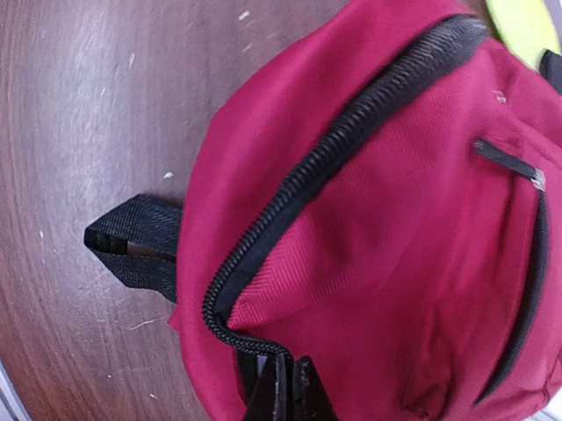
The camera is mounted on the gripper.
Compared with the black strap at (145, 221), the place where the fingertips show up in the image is lower.
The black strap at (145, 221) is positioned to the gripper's left.
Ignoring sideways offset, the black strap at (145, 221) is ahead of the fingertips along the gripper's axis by 6cm.
